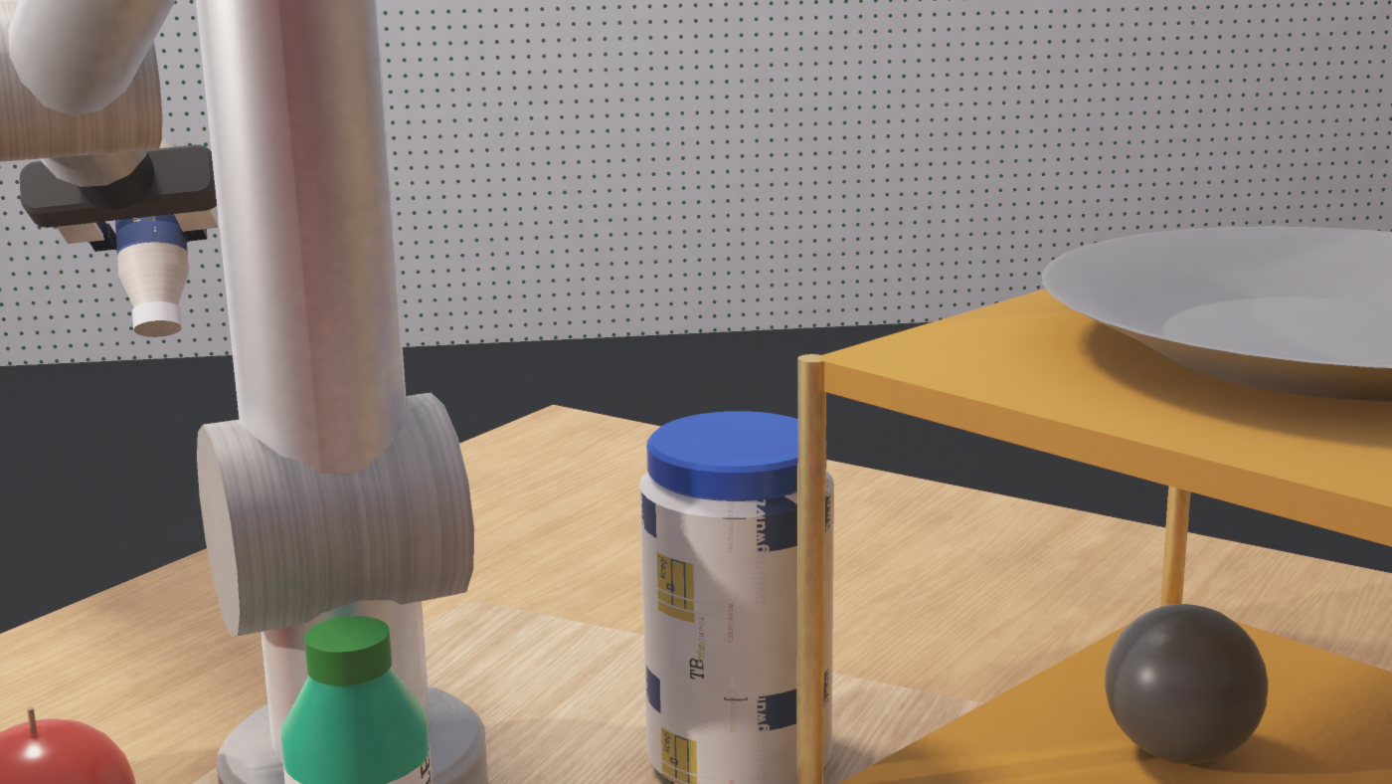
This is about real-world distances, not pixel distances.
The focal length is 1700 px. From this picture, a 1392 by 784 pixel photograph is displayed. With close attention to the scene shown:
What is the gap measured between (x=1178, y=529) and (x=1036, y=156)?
132.71 inches

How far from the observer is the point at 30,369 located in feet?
12.894

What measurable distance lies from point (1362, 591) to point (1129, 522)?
0.145m

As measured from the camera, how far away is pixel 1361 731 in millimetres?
746

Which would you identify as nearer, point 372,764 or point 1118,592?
point 372,764

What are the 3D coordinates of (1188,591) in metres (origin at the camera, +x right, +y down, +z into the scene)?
(0.268, 0.108, 0.924)

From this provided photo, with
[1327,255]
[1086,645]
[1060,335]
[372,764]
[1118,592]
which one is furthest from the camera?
[1118,592]

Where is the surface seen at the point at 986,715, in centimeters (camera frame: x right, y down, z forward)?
(13.1, 14.6, 76.6)

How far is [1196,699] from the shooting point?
2.257ft

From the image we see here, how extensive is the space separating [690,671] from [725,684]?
0.051 feet

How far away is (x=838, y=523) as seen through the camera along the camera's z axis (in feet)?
3.366

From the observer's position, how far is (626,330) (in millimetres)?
4123

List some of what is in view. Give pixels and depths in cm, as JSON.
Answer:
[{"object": "ball", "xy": [1186, 684], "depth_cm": 68.9}]

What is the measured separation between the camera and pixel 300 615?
25.71 inches

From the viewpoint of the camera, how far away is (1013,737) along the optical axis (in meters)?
0.746

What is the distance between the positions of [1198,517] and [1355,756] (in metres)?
2.289

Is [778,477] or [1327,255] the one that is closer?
[778,477]

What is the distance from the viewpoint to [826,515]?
0.702 m
